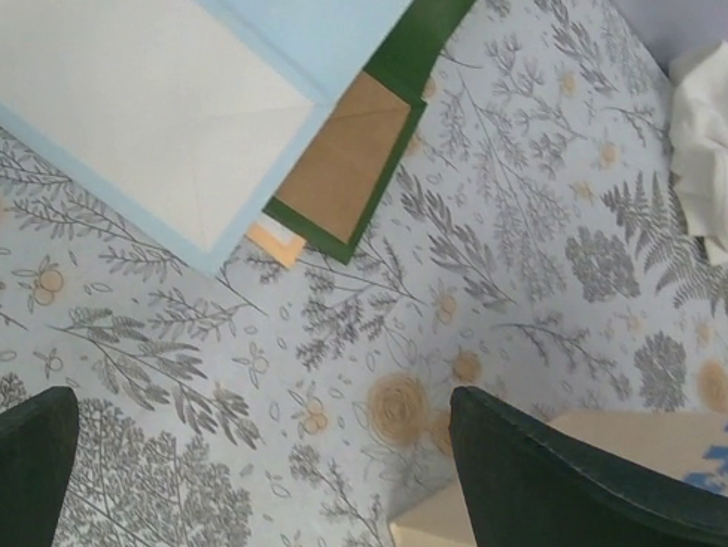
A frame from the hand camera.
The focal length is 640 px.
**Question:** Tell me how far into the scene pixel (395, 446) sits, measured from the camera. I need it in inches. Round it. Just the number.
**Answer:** 14

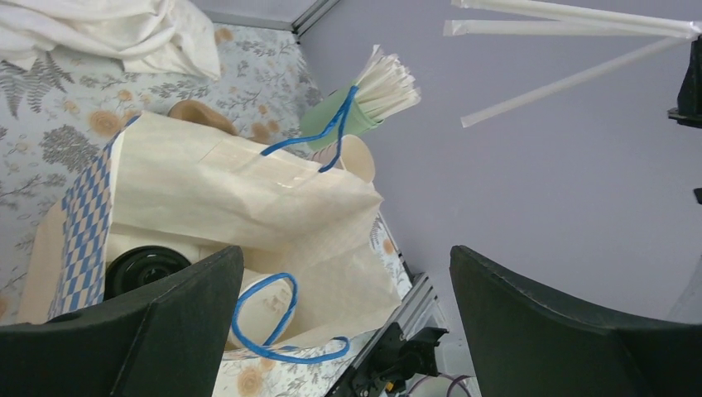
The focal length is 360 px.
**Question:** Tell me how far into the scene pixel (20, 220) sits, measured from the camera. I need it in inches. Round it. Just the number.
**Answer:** 15

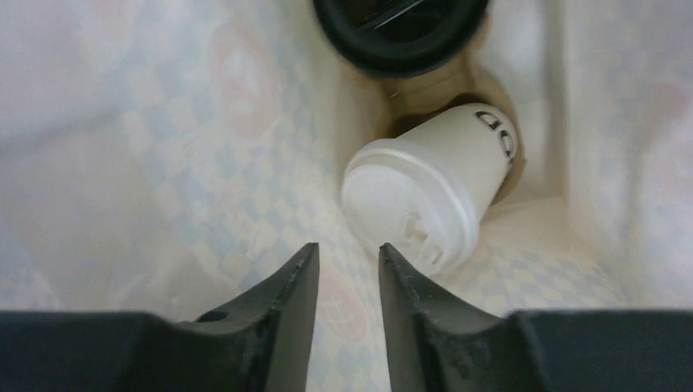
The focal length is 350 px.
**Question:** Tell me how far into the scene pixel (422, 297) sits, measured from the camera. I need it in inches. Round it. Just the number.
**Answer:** 3

